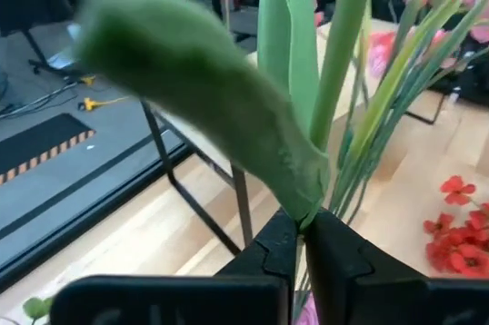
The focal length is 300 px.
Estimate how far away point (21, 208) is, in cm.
159.4
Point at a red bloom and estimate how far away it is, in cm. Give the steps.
Location: (454, 186)
Edge pixels: (448, 203), (463, 181)
Apparent size = √((463 - 448)² + (203 - 181)²) = 27 px
Actual size ≈ 3.3 cm
Distance = focal length · actual size / apparent size = 300 · 3.3 / 27 = 36.7 cm
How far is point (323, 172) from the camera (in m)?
0.092
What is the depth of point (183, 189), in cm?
44.4
